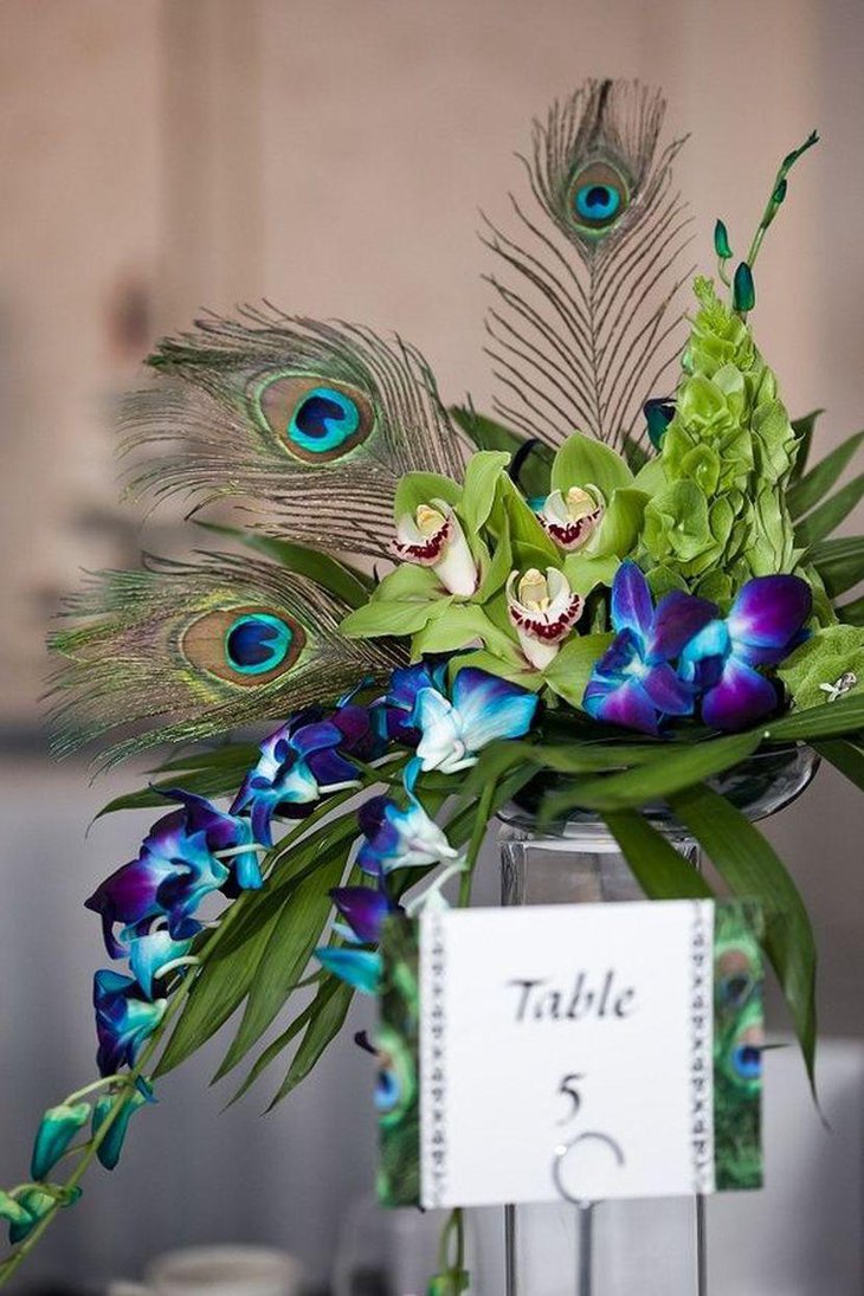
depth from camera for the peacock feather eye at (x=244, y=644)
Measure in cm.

124.6 cm

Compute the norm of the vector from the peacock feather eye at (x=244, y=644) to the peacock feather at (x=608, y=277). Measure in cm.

30.0 cm

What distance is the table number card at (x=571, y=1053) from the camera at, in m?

0.942 m

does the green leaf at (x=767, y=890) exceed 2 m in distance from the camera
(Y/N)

N

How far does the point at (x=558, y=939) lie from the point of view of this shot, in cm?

94.2 cm

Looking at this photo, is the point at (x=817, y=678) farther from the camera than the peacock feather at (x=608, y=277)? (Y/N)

N

